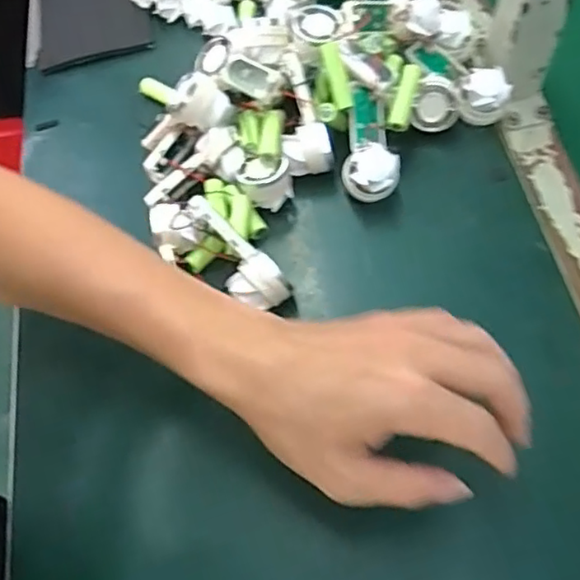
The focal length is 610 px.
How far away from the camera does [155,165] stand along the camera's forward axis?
486 mm

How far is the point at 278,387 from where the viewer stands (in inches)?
11.64

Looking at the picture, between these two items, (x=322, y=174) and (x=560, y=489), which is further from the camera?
(x=322, y=174)

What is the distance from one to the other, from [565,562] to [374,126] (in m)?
0.325

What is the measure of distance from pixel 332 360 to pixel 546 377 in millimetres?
190

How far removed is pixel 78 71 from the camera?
1.909 ft

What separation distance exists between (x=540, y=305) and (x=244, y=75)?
0.283 meters

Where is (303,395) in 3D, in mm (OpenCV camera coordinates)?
(7, 51, 291)

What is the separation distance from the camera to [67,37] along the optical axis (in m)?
0.818

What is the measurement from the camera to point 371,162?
0.452 m

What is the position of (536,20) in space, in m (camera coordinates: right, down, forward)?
(0.182, -0.199, 0.445)

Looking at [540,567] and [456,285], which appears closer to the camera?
[540,567]

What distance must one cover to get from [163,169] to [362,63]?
7.03 inches

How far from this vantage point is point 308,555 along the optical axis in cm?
36.9

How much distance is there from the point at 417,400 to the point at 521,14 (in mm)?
319

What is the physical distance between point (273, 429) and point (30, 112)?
428 millimetres

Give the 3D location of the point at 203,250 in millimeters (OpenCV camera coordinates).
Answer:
(-66, -30, 458)

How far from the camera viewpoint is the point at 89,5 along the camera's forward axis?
0.808m

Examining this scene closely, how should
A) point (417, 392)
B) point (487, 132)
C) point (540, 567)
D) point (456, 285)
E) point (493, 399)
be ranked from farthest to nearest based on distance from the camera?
1. point (487, 132)
2. point (456, 285)
3. point (540, 567)
4. point (493, 399)
5. point (417, 392)

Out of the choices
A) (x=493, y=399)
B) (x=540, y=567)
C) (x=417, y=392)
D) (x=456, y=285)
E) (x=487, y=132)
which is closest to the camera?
(x=417, y=392)

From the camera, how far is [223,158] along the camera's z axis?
0.478 meters

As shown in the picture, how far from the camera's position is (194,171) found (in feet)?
1.568

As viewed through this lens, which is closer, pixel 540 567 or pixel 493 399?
pixel 493 399
